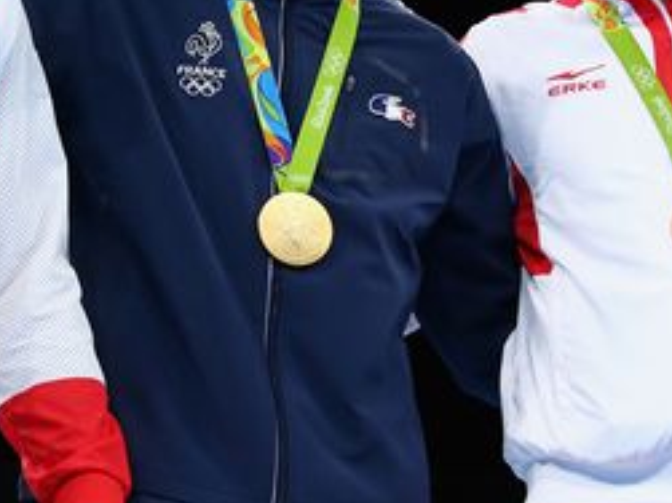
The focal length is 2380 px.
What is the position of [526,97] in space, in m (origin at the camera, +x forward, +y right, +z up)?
(4.20, 0.34, 0.27)

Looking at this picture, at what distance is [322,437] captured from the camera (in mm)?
3676

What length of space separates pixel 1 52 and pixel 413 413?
87 cm

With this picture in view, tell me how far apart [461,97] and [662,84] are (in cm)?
36

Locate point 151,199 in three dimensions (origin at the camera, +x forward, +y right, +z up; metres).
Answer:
(3.75, -0.29, 0.08)

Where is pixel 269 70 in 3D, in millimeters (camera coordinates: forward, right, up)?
(3865, -109, 294)

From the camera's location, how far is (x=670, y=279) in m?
3.92

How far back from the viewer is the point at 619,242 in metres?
3.98

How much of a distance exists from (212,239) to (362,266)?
0.80 feet

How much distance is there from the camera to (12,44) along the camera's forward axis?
370 centimetres

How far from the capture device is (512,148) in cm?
421

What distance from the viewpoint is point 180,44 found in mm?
3874

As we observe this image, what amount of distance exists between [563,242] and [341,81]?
0.48m

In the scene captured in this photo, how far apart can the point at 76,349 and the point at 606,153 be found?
3.36 ft

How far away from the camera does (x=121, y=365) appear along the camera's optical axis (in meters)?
3.72

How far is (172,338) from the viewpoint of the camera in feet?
12.1

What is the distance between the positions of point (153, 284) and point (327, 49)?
53 centimetres

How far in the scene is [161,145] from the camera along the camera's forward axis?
3763 millimetres
